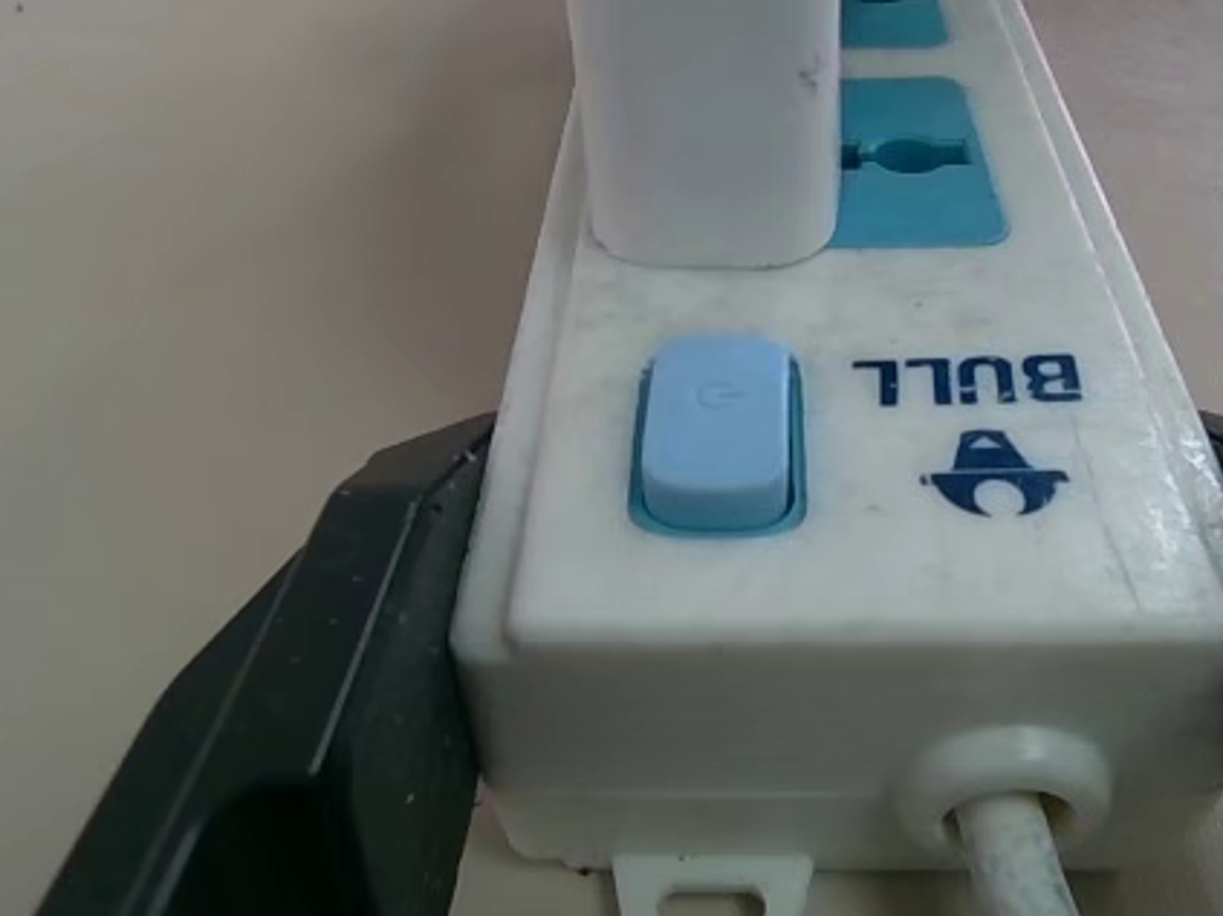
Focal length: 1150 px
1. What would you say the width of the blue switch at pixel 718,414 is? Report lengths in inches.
0.4 inches
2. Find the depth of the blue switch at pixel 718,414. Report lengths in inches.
3.4 inches
